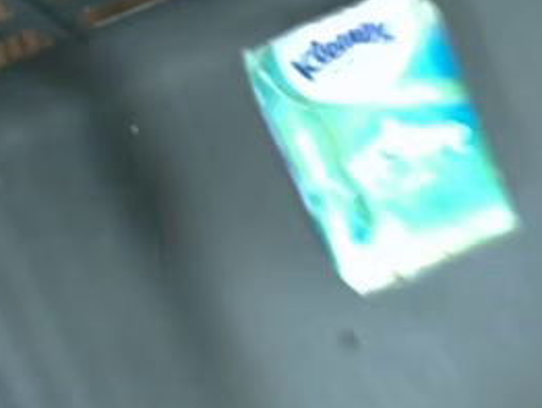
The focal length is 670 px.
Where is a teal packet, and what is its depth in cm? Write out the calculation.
Position in the image: (356, 77)
Opposite edges: (330, 15), (437, 262)
Apparent size = sqrt((437 - 330)^2 + (262 - 15)^2) = 269 px
True size ≈ 7.4 cm
Depth = focal length * true size / apparent size = 670 * 7.4 / 269 = 18.4 cm
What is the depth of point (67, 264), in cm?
21.1
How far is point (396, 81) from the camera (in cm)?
18.4
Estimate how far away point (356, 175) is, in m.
0.186
